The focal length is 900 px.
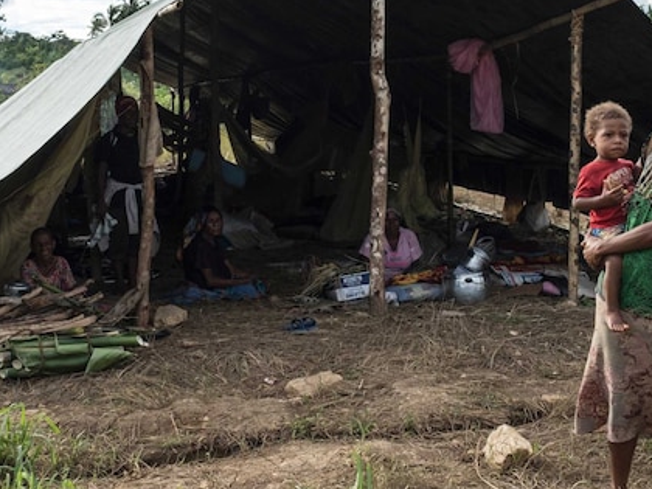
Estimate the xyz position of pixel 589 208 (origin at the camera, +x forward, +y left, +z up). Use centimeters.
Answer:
(277, -82, 11)

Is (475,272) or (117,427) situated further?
(475,272)

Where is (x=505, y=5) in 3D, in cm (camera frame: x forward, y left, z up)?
(576, -118, 157)

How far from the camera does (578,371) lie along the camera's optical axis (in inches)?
171

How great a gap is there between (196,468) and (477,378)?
1530 millimetres

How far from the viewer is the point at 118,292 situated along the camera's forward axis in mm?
6112

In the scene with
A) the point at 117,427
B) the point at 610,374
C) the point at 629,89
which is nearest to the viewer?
the point at 610,374

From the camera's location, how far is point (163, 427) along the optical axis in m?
3.65

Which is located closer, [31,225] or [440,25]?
[31,225]

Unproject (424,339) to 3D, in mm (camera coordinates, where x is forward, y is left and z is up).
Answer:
(4802, -529, -503)

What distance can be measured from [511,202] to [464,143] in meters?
0.75

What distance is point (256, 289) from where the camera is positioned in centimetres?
602

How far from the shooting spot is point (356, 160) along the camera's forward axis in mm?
7678

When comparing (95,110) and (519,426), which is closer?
(519,426)

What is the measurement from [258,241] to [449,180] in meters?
1.87

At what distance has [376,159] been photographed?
522 cm

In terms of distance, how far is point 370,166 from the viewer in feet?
24.9

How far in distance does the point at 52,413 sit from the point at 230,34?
4852 millimetres

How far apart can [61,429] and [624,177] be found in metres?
2.38

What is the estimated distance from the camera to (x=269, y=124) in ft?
34.5

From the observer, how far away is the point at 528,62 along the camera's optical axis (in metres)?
6.36

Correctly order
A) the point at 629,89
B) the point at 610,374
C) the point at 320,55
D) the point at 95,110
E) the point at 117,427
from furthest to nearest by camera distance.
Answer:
1. the point at 320,55
2. the point at 629,89
3. the point at 95,110
4. the point at 117,427
5. the point at 610,374

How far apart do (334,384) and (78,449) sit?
123 centimetres
